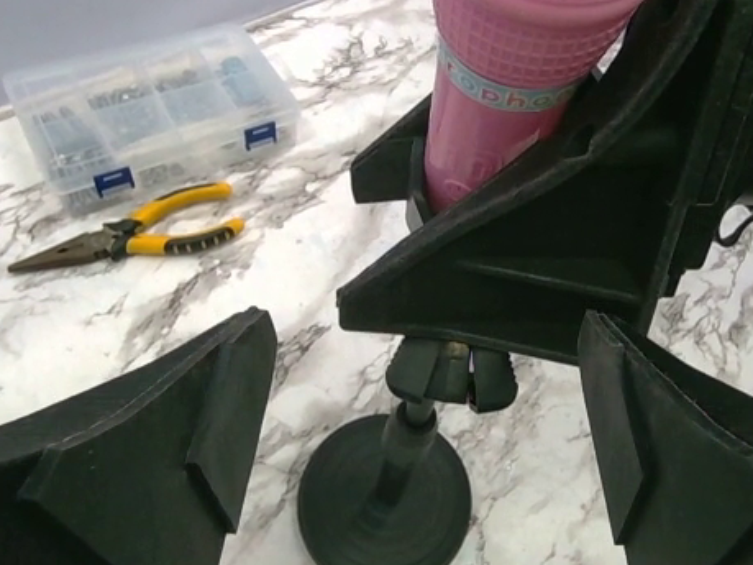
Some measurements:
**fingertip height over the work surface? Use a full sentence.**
To bring its tips level with the work surface, the hand must descend 0.299 metres.

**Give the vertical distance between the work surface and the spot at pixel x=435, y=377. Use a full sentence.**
Relative to the work surface, the height of the spot at pixel x=435, y=377 is 0.249 metres.

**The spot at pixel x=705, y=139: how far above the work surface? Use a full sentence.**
The spot at pixel x=705, y=139 is 0.347 metres above the work surface.

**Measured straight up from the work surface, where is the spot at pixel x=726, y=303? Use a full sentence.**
The spot at pixel x=726, y=303 is 0.000 metres above the work surface.

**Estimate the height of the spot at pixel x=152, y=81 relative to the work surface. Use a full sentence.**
Relative to the work surface, the height of the spot at pixel x=152, y=81 is 0.040 metres.

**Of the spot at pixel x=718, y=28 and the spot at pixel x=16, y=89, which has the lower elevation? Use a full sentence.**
The one that's lower is the spot at pixel x=16, y=89.

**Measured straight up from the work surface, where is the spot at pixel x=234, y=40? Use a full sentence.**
Measured up from the work surface, the spot at pixel x=234, y=40 is at 0.040 metres.

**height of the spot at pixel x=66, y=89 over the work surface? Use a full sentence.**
The spot at pixel x=66, y=89 is 0.043 metres above the work surface.

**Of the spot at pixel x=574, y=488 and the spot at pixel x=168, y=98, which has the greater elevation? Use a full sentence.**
Of the spot at pixel x=574, y=488 and the spot at pixel x=168, y=98, the spot at pixel x=168, y=98 is higher.

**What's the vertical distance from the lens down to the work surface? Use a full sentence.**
The camera is 0.429 metres above the work surface.

